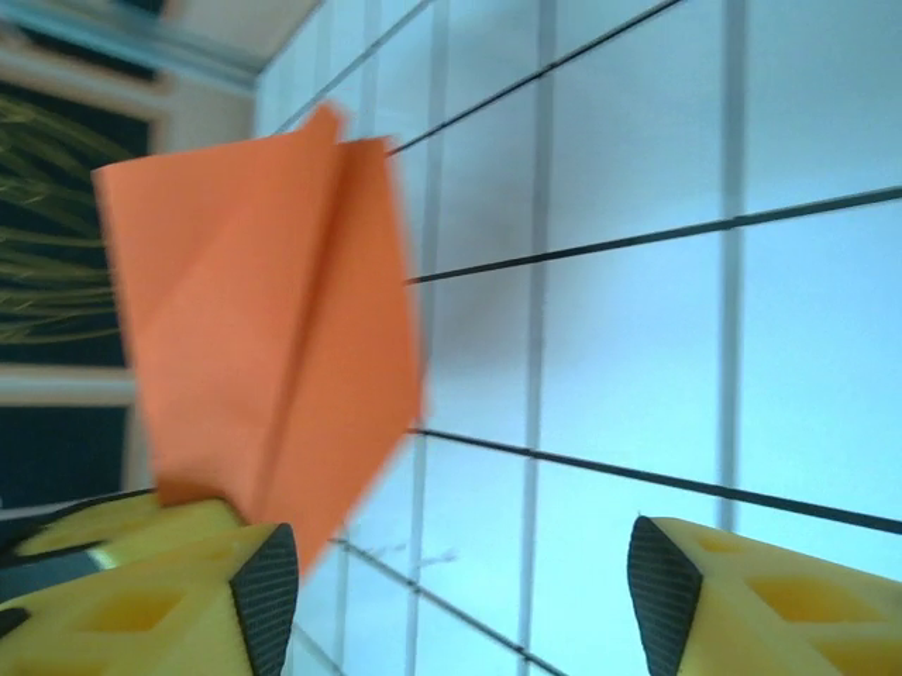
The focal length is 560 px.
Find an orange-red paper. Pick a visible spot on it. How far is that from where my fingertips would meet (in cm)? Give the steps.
Where the fingertips would meet: pixel (462, 549), depth ~ 9.3 cm
Orange-red paper: pixel (258, 266), depth ~ 17.5 cm
Forward = object depth - fingertip depth = 17.5 - 9.3 = 8.2 cm
Right of the fingertips ~ -6.3 cm
Down from the fingertips ~ -5.9 cm
Straight-line distance = sqrt(forward**2 + right**2 + down**2) = sqrt(8.2**2 + (-6.3)**2 + (-5.9)**2) = 11.9 cm
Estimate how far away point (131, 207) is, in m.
0.178
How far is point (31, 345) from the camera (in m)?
0.605
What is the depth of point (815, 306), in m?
0.184
